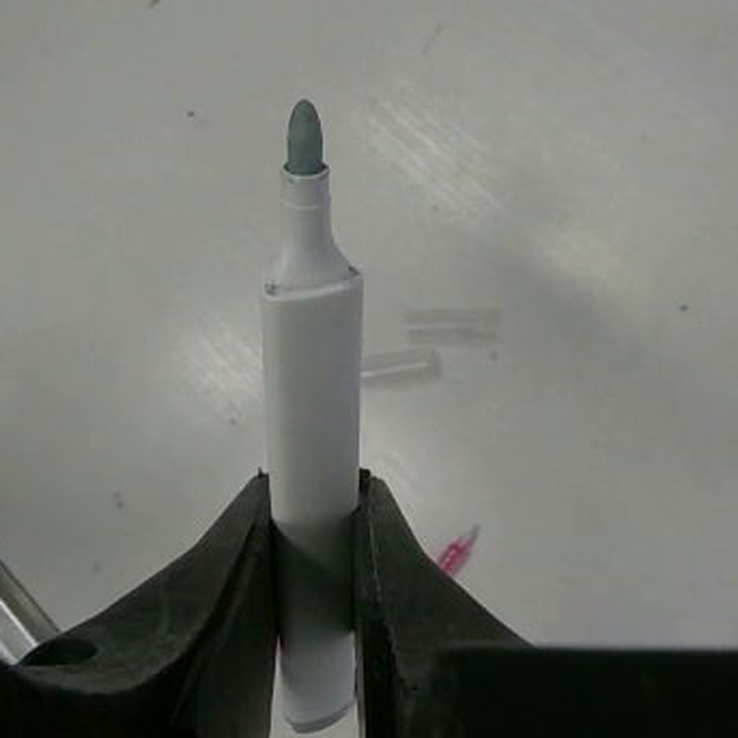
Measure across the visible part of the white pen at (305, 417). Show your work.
Physical span ≈ 1.3 cm
Edge pixels: (265, 417), (360, 417)
Span in the image = 360 - 265 = 95 px
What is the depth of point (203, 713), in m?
0.07
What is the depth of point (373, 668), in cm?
7.0
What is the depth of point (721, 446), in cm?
37.1
